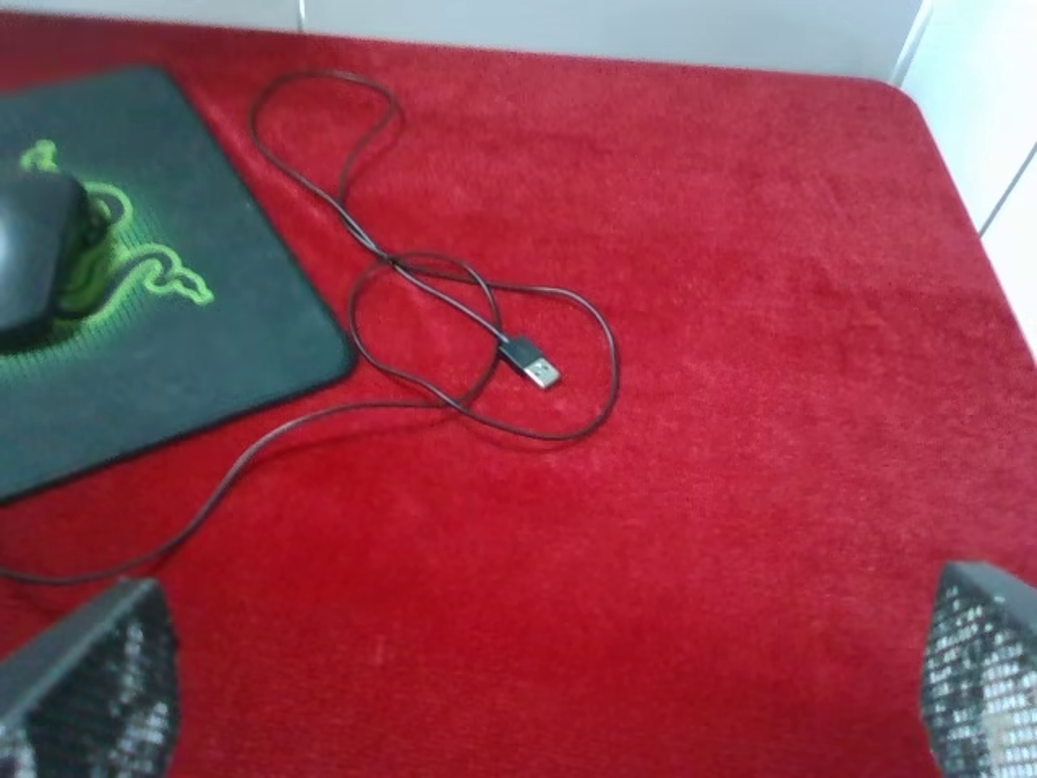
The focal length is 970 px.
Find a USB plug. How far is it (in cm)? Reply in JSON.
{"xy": [520, 352], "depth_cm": 47.0}
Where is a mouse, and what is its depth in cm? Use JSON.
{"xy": [52, 222], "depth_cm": 45.9}
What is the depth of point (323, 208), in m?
0.531
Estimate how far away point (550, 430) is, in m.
0.447
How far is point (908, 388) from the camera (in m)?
0.485
